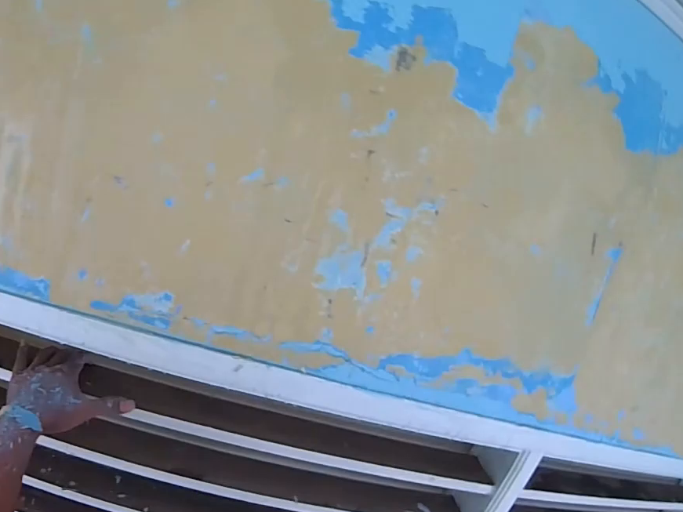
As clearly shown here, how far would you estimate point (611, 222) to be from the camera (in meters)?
0.566

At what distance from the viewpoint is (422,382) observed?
0.555 metres

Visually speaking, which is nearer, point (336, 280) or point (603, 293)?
point (336, 280)

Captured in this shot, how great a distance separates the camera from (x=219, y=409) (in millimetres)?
594

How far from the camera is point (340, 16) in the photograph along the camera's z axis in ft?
1.505

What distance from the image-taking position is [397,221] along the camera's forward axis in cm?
51.1

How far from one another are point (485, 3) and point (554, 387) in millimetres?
482

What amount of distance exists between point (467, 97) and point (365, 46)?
122 mm

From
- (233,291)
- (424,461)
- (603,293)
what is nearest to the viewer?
(233,291)

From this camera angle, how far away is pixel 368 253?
0.511 m

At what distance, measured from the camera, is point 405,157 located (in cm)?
50.1

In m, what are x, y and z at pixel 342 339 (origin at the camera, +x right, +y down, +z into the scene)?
(0.002, 0.090, 0.526)

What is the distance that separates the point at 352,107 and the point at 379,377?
0.972 feet

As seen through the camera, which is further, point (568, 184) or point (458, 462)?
point (458, 462)

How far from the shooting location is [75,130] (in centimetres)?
43.1

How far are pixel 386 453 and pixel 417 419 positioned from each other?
103 millimetres

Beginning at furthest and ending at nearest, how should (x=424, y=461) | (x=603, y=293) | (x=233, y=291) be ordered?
(x=424, y=461), (x=603, y=293), (x=233, y=291)

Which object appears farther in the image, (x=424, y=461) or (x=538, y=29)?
(x=424, y=461)

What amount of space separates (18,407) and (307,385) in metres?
0.324

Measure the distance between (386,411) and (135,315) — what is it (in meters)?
0.316

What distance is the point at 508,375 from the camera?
0.581 metres

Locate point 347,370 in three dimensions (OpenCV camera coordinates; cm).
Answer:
(0.9, 12.7, 53.5)

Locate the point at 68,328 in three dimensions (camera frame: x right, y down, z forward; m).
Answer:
(-0.299, 0.078, 0.466)
